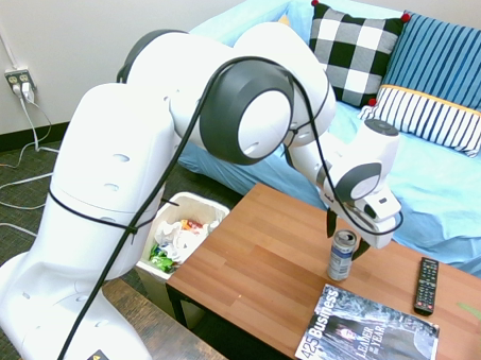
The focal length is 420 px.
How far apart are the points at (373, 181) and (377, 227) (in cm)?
12.6
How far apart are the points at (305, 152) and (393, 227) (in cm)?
25.0
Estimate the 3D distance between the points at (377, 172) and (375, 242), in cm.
18.6
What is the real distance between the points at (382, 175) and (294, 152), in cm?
17.9
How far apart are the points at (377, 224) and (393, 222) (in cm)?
3.7
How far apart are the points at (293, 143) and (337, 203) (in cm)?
39.3
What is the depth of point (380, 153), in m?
0.76
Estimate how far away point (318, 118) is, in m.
0.55
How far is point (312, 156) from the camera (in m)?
0.78
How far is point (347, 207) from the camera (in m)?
0.92
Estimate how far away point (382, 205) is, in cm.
83.6
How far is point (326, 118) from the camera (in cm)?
56.1
